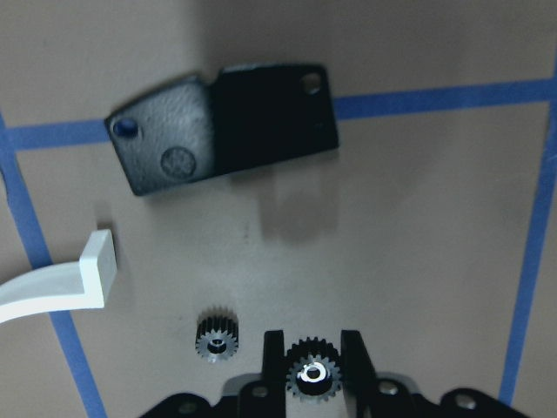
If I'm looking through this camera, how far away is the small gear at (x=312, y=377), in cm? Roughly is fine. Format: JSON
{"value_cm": 16}
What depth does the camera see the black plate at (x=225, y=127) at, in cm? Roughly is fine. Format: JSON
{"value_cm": 16}
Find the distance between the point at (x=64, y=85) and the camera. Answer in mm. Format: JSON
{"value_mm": 152}
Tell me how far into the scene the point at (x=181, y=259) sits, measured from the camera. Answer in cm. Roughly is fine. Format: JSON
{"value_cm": 19}
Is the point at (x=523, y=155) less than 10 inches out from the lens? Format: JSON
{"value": true}
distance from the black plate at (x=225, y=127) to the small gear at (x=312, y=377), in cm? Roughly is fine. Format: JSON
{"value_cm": 10}
